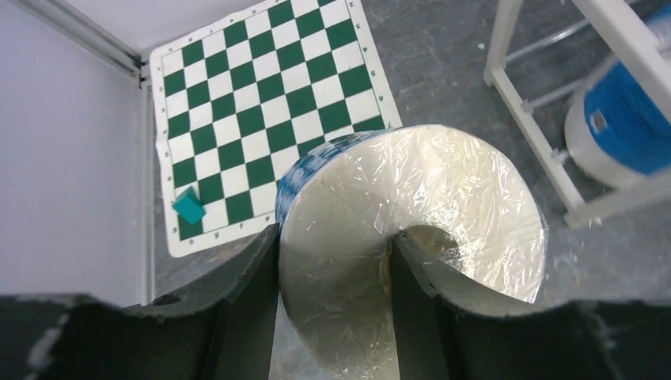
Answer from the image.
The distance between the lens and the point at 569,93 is 36.0 cm.
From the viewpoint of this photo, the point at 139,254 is 46.7 cm away.
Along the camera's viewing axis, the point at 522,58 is 38.0 cm out.
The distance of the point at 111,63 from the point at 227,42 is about 20.6 cm.
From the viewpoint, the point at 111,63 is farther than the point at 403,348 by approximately 43.5 cm.
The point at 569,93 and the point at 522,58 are 6.3 cm apart.
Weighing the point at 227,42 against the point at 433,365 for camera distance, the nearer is the point at 433,365.
